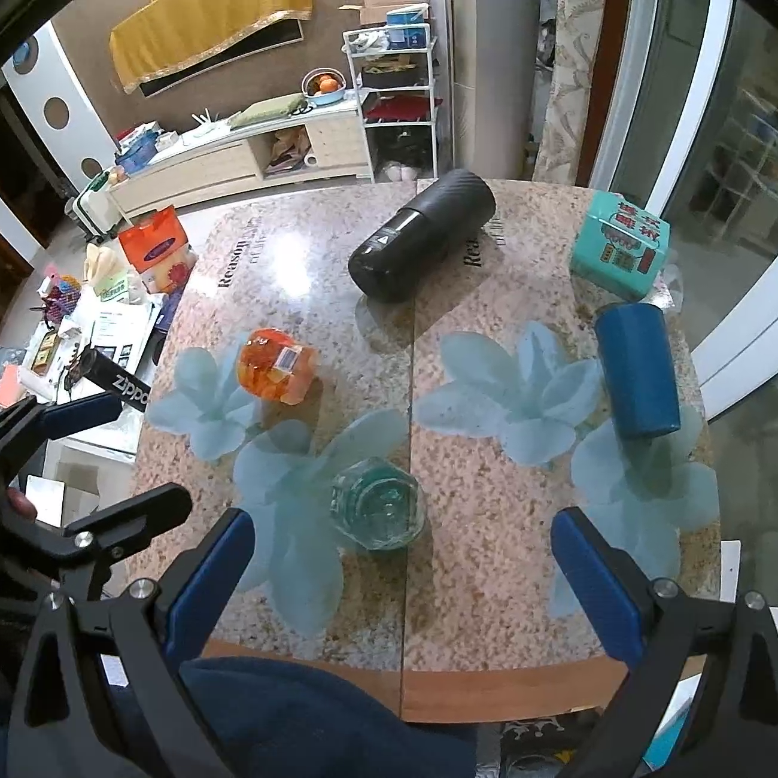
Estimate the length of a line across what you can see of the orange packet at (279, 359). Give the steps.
Real span ≈ 6.2 cm
Endpoints: (261, 398), (290, 336)
Span in the image = √((290 - 261)² + (398 - 336)²) = 68 px
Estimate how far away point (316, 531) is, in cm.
30.5
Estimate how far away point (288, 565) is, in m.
0.296
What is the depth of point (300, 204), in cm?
47.1
